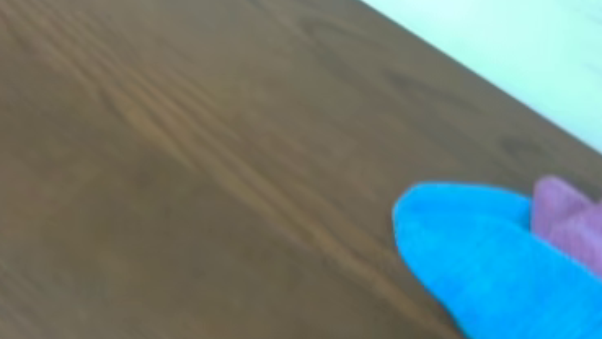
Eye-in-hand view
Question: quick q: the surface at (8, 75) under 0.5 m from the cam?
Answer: Yes.

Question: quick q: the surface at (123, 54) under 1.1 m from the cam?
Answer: Yes.

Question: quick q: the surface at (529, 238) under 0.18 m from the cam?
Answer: No.

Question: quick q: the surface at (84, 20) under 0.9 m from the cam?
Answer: Yes.

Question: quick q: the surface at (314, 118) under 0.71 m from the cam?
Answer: Yes.

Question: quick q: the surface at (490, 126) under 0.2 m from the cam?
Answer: No.

